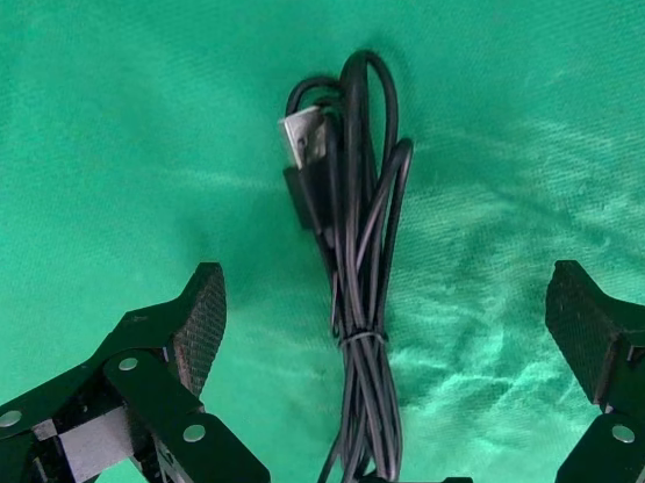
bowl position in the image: no bowl in this image
the USB plug observed depth: 135 mm
measured depth of the surface at 579,125: 135 mm
